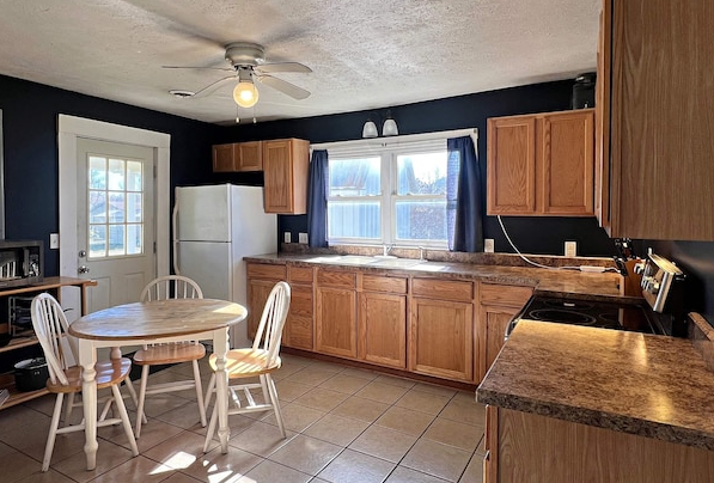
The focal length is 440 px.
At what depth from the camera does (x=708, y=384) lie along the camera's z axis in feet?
4.02

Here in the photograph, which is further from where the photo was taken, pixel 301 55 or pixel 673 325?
pixel 301 55

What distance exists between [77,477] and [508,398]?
224 cm

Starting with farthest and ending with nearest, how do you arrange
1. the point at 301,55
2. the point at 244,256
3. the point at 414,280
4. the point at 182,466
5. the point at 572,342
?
the point at 244,256, the point at 414,280, the point at 301,55, the point at 182,466, the point at 572,342

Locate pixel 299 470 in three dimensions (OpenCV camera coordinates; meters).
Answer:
(-0.30, 1.20, 2.30)

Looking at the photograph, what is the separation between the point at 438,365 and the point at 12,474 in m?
2.70

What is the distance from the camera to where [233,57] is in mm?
2614

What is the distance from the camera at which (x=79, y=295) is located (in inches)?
143

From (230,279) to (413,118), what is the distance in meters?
2.31

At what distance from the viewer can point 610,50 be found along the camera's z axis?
3.59 ft

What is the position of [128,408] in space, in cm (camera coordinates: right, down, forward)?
(-156, 114, 298)

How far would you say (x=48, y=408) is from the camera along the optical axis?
300 centimetres

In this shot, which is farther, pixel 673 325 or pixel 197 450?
pixel 197 450

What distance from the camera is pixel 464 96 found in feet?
12.6

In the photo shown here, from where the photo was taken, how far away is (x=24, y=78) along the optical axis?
10.8 ft

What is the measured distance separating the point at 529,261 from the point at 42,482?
3462mm

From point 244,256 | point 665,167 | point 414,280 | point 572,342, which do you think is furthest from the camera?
point 244,256

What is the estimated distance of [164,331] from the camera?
227 centimetres

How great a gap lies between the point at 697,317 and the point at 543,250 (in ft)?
7.01

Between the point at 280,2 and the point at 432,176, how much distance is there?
2.29 meters

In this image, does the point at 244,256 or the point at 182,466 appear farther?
the point at 244,256

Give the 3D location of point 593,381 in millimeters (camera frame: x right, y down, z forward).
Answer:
(659, 392, 1243)

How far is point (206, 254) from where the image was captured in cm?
436
